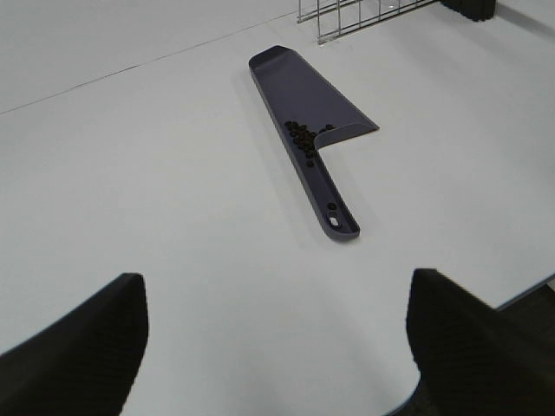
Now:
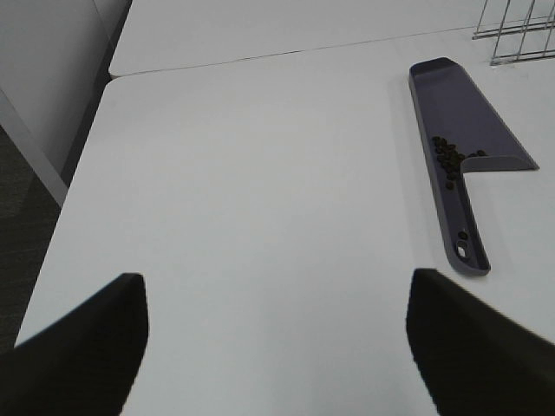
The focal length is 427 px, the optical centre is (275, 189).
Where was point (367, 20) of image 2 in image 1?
[197, 22]
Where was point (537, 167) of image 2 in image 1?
[377, 128]
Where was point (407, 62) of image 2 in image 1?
[244, 57]
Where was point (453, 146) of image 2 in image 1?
[304, 127]
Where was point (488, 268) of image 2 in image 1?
[358, 229]
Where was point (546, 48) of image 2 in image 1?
[360, 19]
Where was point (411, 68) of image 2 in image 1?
[250, 62]
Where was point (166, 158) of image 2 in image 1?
[14, 213]
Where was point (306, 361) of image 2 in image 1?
[219, 377]
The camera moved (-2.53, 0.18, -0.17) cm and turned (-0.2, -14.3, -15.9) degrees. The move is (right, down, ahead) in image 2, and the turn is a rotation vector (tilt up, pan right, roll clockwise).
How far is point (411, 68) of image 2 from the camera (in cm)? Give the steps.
Same point in image 1: (250, 62)
Lens distortion: small
With the camera's turn undone = (250, 62) rotated by (0.2, 14.3, 15.9) degrees = (394, 70)
Parallax in x = 394 - 411 = -17 px
Pixels from centre = 394 - 275 = 119 px
Depth = (focal length × move right - pixels from centre × move ahead) / parallax = (427 × (-2.53) - 119 × (-0.17)) / (-17) = (-1080.31 - (-20.23)) / (-17) = -1060.08 / (-17) = 62.4 cm
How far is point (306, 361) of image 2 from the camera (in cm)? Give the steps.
Same point in image 1: (219, 377)
Lens distortion: small
With the camera's turn undone = (219, 377) rotated by (0.2, 14.3, 15.9) degrees = (276, 365)
Parallax in x = 276 - 306 = -30 px
Pixels from centre = 276 - 275 = 1 px
Depth = (focal length × move right - pixels from centre × move ahead) / parallax = (427 × (-2.53) - 1 × (-0.17)) / (-30) = (-1080.31 - (-0.17)) / (-30) = -1080.14 / (-30) = 36.0 cm
